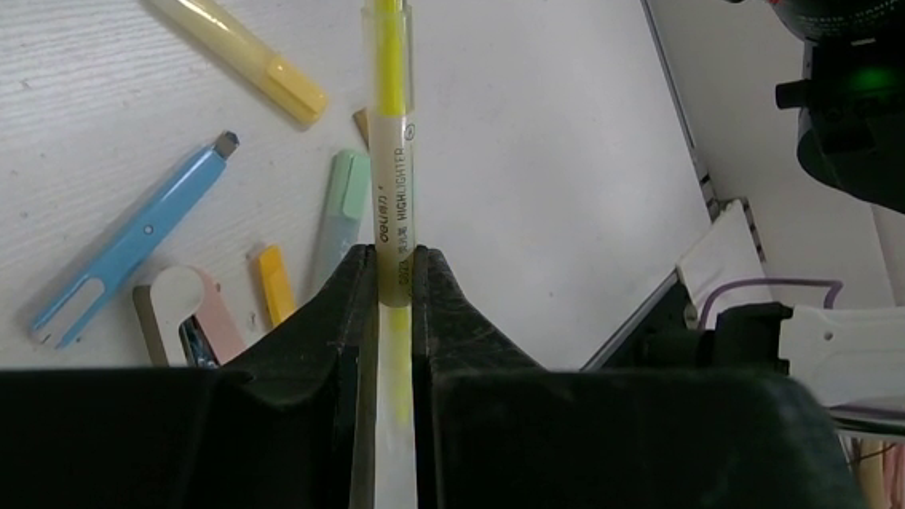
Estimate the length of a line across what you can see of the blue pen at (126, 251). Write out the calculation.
True size: about 14.0 cm
Edges: (43, 342), (235, 134)
Apparent size = sqrt((235 - 43)^2 + (342 - 134)^2) = 283 px
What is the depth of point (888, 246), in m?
0.713
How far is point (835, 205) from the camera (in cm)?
73.1
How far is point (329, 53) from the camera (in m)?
0.411
